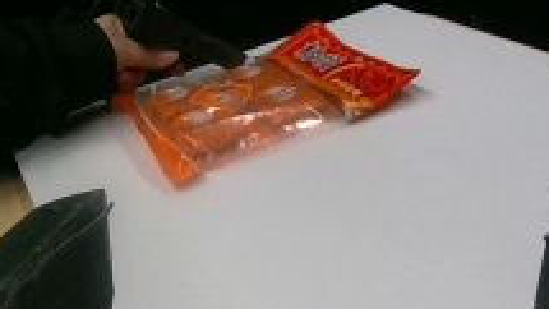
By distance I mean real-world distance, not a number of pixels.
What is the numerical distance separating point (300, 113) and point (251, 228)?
143mm

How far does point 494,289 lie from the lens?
312 mm

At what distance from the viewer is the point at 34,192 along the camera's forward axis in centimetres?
46.3

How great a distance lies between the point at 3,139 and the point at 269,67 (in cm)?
26.4

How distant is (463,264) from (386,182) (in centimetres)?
9.9

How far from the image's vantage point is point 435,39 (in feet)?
2.056

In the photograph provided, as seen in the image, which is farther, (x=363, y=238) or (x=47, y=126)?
(x=47, y=126)

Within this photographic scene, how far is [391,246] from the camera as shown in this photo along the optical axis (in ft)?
1.165

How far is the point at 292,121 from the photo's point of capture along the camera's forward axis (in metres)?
0.491

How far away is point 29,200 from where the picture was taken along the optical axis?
0.463m

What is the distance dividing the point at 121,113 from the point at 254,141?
0.171m

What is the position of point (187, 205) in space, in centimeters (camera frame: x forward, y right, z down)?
(42.1, -6.6, 3.9)

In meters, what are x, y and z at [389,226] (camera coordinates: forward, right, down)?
(0.372, 0.077, 0.048)

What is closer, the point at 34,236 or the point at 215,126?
the point at 34,236

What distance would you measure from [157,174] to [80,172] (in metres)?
0.073

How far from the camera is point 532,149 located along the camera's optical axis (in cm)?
42.7

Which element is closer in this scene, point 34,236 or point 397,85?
point 34,236

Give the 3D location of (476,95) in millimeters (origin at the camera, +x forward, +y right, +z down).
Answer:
(508, 182, -52)

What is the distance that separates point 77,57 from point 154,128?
0.106m

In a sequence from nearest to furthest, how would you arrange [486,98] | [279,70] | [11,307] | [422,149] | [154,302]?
1. [11,307]
2. [154,302]
3. [422,149]
4. [486,98]
5. [279,70]

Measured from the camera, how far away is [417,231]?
1.196 feet

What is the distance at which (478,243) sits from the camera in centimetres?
34.6

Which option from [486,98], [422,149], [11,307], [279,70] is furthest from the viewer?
[279,70]
